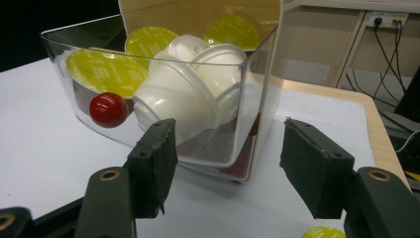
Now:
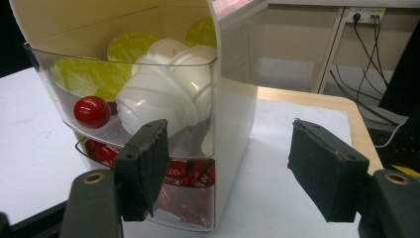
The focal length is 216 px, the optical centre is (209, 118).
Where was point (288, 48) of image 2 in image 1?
[306, 49]
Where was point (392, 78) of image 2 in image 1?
[410, 85]
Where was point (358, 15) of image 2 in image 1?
[379, 19]
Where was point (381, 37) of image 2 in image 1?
[402, 42]
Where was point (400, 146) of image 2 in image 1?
[414, 153]
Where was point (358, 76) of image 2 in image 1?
[374, 82]
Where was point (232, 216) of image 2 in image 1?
[260, 176]
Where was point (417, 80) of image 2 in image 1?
out of view
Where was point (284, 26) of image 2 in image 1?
[303, 27]
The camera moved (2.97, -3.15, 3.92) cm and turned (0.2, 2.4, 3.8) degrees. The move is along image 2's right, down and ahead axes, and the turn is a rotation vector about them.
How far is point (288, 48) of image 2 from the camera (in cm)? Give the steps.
In image 1: (306, 49)
Lens distortion: small
Without the rotation = (306, 49) rotated by (-0.2, -2.4, -3.8) degrees = (291, 45)
Parallax in x = 291 - 288 = 3 px, too small to triangulate
Estimated depth ≈ 145.6 cm
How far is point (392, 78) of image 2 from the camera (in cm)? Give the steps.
In image 1: (410, 85)
Lens distortion: small
Without the rotation = (410, 85) rotated by (-0.2, -2.4, -3.8) degrees = (391, 74)
Parallax in y = 74 - 78 = -4 px, too small to triangulate
Estimated depth ≈ 114.4 cm
